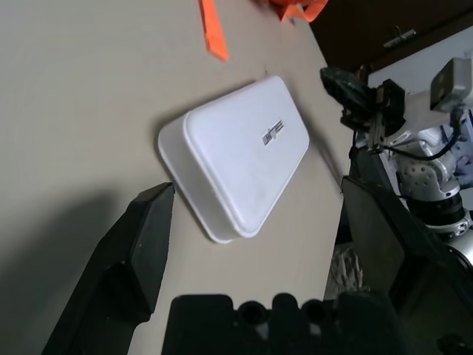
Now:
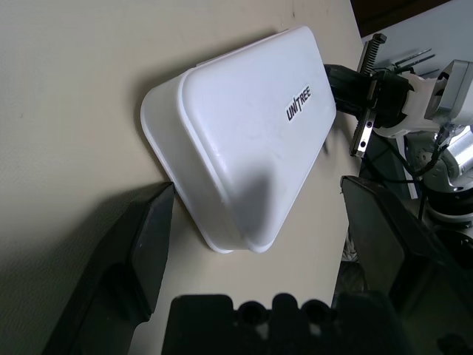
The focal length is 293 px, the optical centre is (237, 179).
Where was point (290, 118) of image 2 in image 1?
[265, 144]
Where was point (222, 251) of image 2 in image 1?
[220, 242]
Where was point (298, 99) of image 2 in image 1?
[273, 129]
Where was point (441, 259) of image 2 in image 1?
on the gripper
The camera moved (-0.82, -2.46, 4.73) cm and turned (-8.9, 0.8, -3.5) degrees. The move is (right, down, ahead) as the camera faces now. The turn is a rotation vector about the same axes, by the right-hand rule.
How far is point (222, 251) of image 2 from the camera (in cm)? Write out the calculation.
Match in image 1: (220, 242)
Lens distortion: small
Without the rotation = (220, 242) rotated by (8.9, -0.8, 3.5) degrees = (214, 194)
Parallax in y = 194 − 251 = -57 px
Pixels from centre = 194 − 179 = 15 px
Depth = (focal length × move down − pixels from centre × move ahead) / parallax = (293 × (-2.46) − 15 × 4.73) / (-57) = (-720.78 − 70.95) / (-57) = -791.73 / (-57) = 13.9 cm
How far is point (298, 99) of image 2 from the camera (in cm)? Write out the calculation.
Match in image 1: (273, 129)
Lens distortion: small
Without the rotation = (273, 129) rotated by (8.9, -0.8, 3.5) degrees = (275, 83)
Parallax in x = 275 − 298 = -23 px
Pixels from centre = 275 − 237 = 38 px
Depth = (focal length × move right − pixels from centre × move ahead) / parallax = (293 × (-0.82) − 38 × 4.73) / (-23) = (-240.26 − 179.74) / (-23) = -420 / (-23) = 18.3 cm
